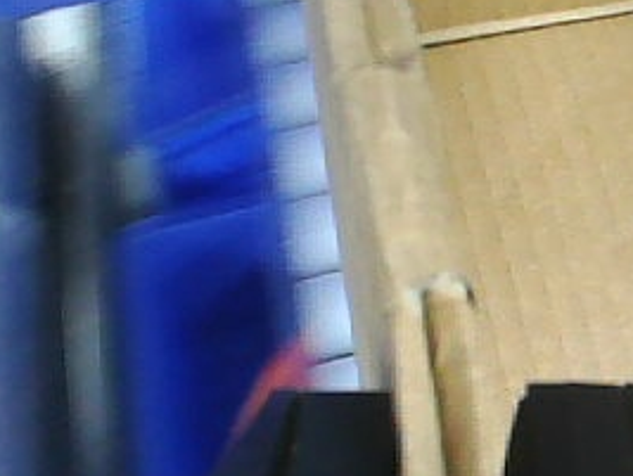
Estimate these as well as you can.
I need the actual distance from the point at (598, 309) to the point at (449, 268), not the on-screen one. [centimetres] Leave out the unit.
22.1
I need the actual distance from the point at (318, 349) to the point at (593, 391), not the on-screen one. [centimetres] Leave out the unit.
29.1
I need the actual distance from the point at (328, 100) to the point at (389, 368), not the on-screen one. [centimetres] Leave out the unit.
3.8
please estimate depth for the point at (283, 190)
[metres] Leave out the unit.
0.440
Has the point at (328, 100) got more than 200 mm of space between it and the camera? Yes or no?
No
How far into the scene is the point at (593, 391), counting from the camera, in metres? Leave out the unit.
0.103
